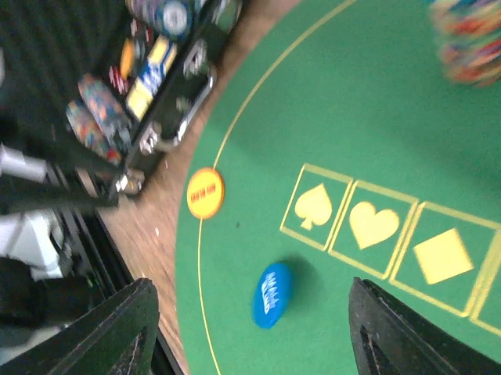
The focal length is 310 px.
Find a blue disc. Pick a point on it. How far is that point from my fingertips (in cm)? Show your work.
Where the fingertips would meet: pixel (254, 297), depth ≈ 9.5 cm
Blue disc: pixel (272, 296), depth ≈ 22.3 cm
Ahead = object depth - fingertip depth = 22.3 - 9.5 = 12.8 cm
Right of the fingertips ≈ 1.5 cm
Down from the fingertips ≈ 4.5 cm
Total distance = √(ahead² + right² + down²) = √(12.8² + 1.5² + 4.5²) = 13.7 cm
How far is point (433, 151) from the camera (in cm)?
19.6
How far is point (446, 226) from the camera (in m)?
0.18
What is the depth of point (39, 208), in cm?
16.5
